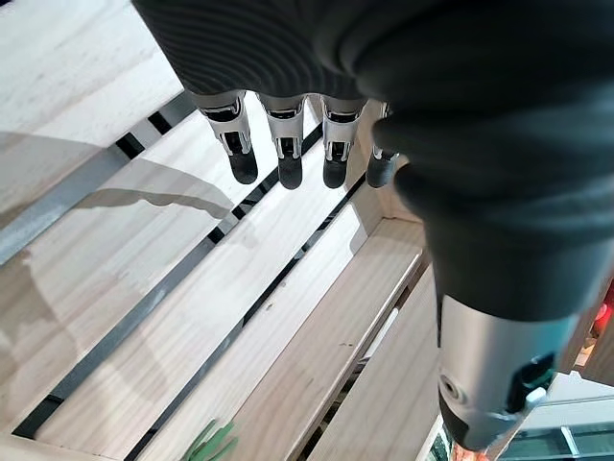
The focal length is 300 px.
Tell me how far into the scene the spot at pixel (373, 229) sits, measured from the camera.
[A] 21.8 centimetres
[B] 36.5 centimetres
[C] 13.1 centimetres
B
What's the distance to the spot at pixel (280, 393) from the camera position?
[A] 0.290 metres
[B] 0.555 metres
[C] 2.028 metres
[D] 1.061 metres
A
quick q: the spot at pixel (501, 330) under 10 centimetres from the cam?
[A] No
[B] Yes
B
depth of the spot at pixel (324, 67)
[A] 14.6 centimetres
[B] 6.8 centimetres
B
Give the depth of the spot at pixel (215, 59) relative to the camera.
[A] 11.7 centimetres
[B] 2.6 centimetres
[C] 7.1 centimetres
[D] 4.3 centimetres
C
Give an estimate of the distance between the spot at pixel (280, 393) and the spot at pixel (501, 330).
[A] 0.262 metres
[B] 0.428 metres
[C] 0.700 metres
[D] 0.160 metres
A
